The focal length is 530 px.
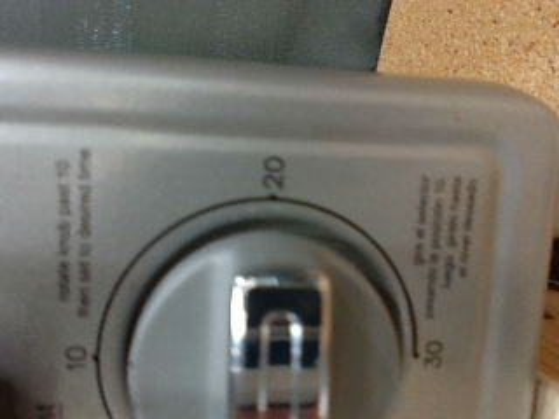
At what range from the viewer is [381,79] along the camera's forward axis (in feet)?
0.24

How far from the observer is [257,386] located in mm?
65

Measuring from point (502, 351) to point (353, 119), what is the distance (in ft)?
0.13

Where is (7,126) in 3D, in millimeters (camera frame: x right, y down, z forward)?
(-34, -10, 64)

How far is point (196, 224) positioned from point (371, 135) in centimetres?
2.6

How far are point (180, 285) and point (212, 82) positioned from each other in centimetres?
2.6

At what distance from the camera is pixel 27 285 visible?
0.07m

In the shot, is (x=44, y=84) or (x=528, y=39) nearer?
(x=44, y=84)

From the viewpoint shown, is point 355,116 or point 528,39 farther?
point 528,39

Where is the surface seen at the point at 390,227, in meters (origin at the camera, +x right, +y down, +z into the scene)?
(0.014, 0.003, 0.073)

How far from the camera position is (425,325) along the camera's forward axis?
0.08 meters

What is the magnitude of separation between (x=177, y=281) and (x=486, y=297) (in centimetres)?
4.4

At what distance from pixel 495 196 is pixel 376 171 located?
0.059ft

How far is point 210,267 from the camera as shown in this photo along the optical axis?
0.07 m

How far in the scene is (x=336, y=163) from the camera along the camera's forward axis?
7.0 centimetres

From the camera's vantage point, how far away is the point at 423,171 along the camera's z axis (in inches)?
2.86

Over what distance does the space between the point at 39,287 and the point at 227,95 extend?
0.03 m

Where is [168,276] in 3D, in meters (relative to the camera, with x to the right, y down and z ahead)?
(-0.015, 0.009, 0.069)

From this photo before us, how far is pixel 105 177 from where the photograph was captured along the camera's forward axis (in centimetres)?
6.7

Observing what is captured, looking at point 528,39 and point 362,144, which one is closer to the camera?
point 362,144

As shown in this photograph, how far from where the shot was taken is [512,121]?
74mm
